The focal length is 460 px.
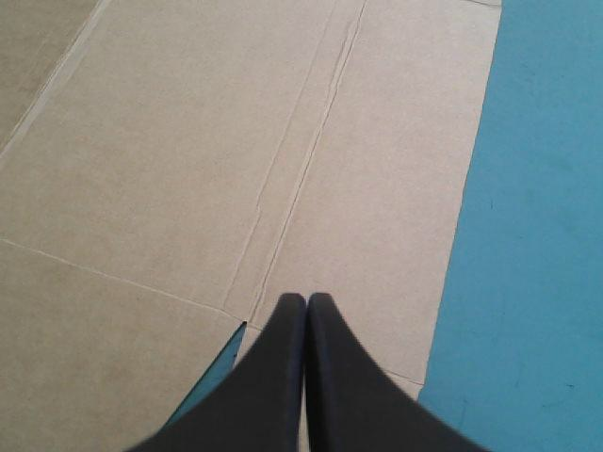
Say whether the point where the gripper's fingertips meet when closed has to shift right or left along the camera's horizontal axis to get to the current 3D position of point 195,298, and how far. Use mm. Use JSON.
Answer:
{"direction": "left", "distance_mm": 60}

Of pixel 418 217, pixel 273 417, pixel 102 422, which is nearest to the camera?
pixel 273 417

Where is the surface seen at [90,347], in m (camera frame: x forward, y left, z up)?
(0.248, 0.111, -0.076)

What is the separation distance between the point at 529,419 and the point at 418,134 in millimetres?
175

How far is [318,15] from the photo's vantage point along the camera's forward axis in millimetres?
347

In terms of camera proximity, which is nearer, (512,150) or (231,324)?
(231,324)

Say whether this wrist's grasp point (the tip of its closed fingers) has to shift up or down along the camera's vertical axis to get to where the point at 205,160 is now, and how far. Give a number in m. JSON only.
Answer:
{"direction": "up", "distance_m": 0.060}

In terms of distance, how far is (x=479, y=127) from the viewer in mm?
311

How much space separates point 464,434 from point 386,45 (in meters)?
0.253

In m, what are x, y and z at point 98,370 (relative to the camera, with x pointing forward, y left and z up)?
(0.244, 0.105, -0.087)

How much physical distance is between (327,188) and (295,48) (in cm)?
11.3

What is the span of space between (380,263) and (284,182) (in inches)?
3.03

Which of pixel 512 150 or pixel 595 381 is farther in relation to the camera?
pixel 512 150

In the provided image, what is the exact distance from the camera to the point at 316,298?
4.46 inches

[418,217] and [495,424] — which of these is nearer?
[495,424]

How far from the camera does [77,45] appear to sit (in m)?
0.329

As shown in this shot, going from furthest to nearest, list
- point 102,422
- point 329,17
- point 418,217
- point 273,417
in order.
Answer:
1. point 329,17
2. point 418,217
3. point 102,422
4. point 273,417

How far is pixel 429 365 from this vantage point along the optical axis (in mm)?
249

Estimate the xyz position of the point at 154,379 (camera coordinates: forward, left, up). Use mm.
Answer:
(243, 76, -91)

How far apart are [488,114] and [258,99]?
15.5cm

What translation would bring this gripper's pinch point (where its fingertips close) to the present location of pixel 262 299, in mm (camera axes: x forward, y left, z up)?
(139, 23, -22)

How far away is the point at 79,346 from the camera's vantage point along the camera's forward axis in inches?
9.79

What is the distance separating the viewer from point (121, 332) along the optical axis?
0.827 ft

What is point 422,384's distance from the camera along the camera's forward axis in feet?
0.805

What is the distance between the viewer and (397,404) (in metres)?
0.072

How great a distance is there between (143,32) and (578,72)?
310 mm

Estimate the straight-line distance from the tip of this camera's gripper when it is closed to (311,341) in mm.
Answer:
27
